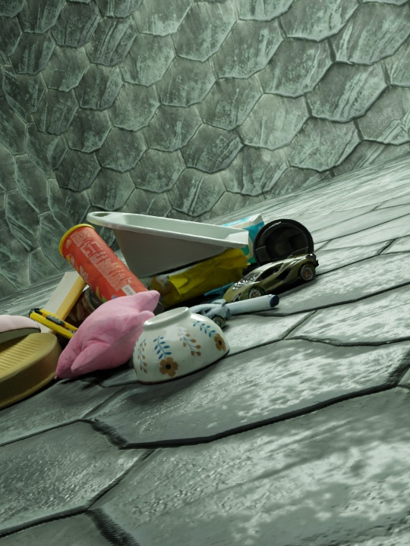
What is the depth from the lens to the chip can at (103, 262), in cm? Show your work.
Edge pixels: (72, 226), (132, 295)
Actual span across the view: about 14.6 cm
Span in pixels = sqrt((132 - 72)^2 + (295 - 226)^2) = 91 px
Focal length: about 700 px
Distance from the camera = focal length * actual span / span in pixels = 700 * 14.6 / 91 = 112.3 cm
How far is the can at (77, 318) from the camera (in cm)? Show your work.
Edge pixels: (100, 298), (60, 344)
Actual span across the view: about 10.7 cm
Span in pixels = sqrt((100 - 60)^2 + (344 - 298)^2) = 61 px
Distance from the camera = focal length * actual span / span in pixels = 700 * 10.7 / 61 = 122.8 cm
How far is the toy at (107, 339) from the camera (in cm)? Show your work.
Edge pixels: (56, 377), (158, 293)
Actual span across the view: about 18.0 cm
Span in pixels = sqrt((158 - 56)^2 + (377 - 293)^2) = 132 px
Distance from the camera = focal length * actual span / span in pixels = 700 * 18.0 / 132 = 95.5 cm
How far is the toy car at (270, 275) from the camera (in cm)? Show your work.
Edge pixels: (226, 289), (317, 266)
Actual span across the view: about 13.7 cm
Span in pixels = sqrt((317 - 226)^2 + (289 - 266)^2) = 94 px
Distance from the camera = focal length * actual span / span in pixels = 700 * 13.7 / 94 = 102.0 cm
